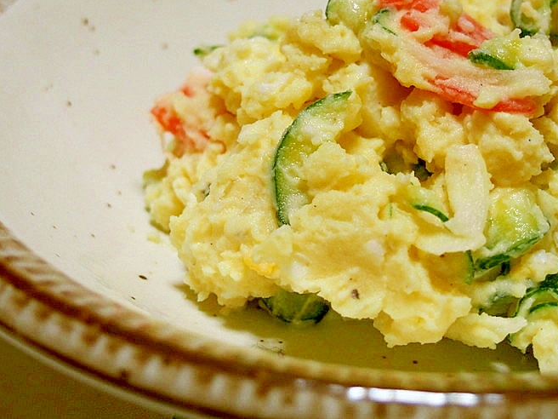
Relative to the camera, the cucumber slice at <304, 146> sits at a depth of 20.9 centimetres.
